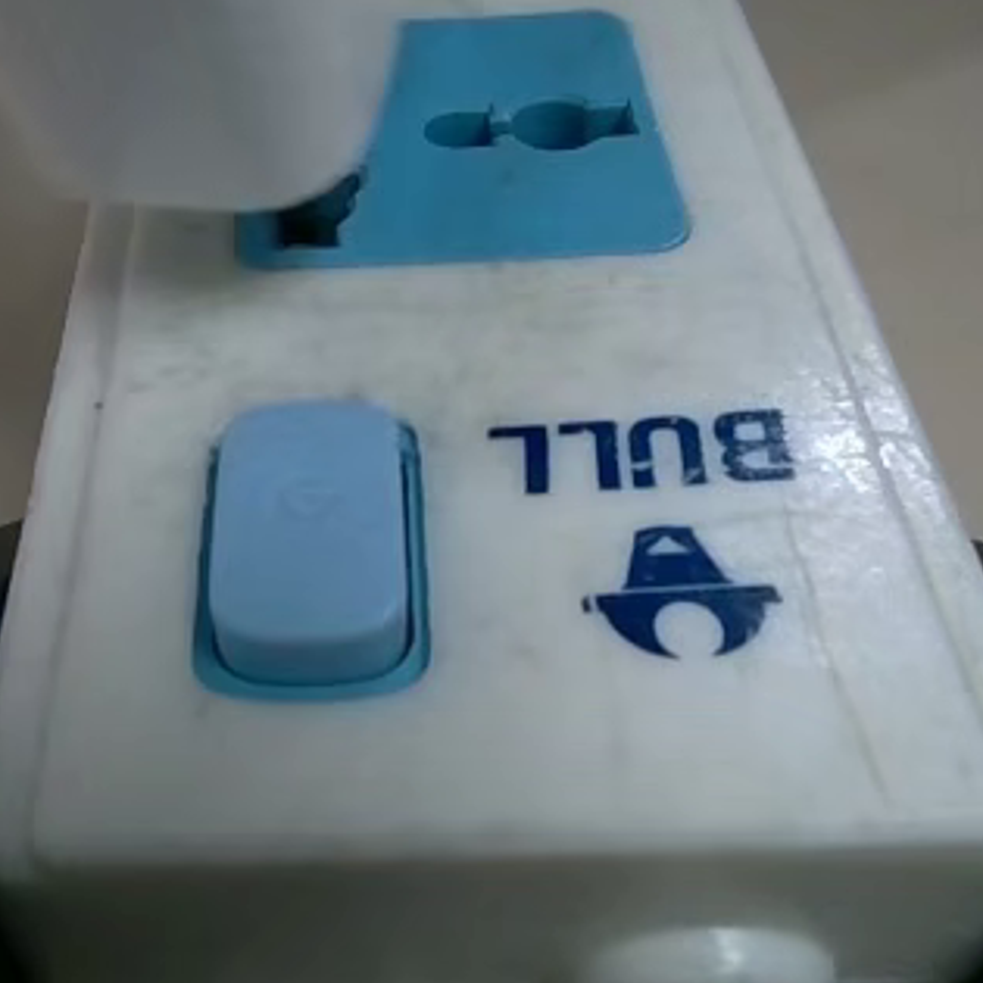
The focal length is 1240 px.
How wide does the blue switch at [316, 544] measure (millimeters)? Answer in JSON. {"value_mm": 12}
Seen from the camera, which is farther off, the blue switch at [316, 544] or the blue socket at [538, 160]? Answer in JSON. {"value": "blue socket"}
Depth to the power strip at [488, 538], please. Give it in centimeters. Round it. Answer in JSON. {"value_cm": 7}
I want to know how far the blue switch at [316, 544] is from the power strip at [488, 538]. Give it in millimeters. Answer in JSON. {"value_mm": 10}
